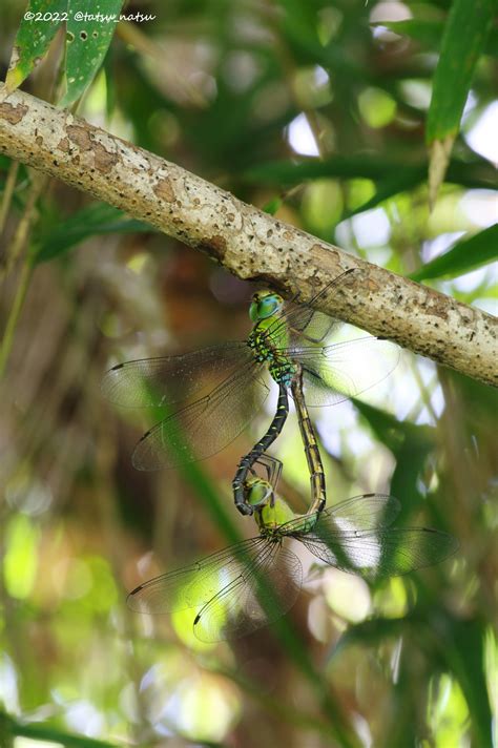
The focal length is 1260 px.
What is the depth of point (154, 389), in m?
0.417
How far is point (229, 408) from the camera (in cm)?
42.4
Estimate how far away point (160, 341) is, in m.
0.533
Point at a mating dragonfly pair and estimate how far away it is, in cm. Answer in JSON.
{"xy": [220, 421], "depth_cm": 42.2}
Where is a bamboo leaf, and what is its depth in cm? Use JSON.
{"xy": [85, 229], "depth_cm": 42.1}
